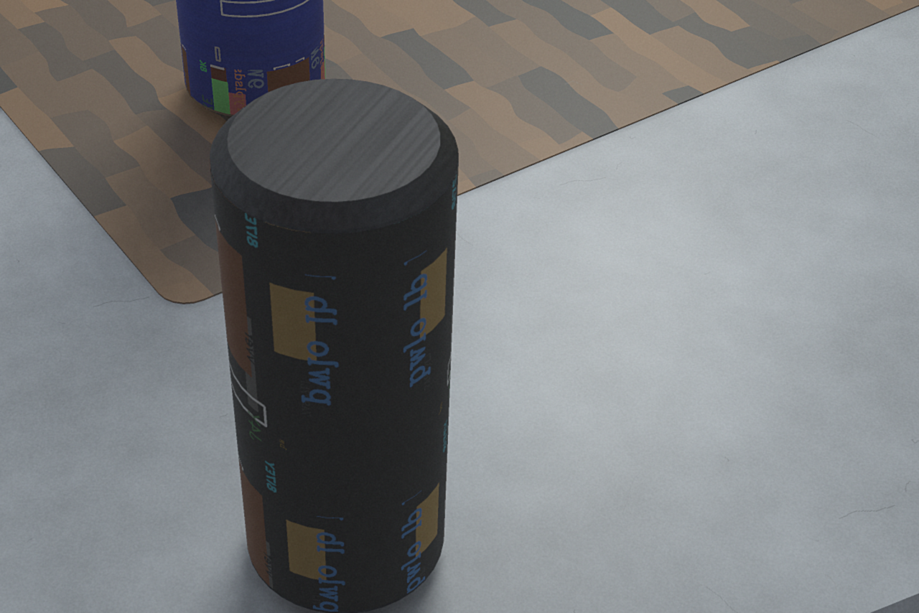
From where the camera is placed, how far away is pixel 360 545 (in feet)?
1.19

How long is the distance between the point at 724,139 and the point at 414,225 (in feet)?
0.90

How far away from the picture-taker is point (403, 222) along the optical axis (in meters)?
0.30

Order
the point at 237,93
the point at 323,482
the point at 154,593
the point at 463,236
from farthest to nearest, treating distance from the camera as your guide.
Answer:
1. the point at 237,93
2. the point at 463,236
3. the point at 154,593
4. the point at 323,482

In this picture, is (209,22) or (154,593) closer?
(154,593)

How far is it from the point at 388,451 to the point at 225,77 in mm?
232

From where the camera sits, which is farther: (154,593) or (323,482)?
(154,593)

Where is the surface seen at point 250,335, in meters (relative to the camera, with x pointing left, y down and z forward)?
(0.046, 0.006, 0.326)

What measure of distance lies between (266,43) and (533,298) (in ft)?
0.45

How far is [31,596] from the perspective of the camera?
1.268 ft

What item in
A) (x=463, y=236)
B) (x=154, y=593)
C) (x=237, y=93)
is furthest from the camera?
(x=237, y=93)

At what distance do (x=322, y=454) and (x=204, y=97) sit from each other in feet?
0.79

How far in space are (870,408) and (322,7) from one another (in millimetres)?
243

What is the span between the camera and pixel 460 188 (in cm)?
52.3

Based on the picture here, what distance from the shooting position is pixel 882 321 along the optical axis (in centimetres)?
47.8

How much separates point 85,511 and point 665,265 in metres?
0.20

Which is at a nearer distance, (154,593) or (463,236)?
(154,593)

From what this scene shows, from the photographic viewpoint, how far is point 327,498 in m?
0.35

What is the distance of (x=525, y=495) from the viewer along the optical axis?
41.8 cm

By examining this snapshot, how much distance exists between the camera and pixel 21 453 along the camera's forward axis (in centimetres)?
42.4

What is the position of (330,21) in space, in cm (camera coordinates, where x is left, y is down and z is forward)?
(5.2, -11.6, 60.4)

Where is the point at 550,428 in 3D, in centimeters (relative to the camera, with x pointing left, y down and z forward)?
(-2.7, 3.6, 43.8)

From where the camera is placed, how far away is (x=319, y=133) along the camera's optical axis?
315 mm
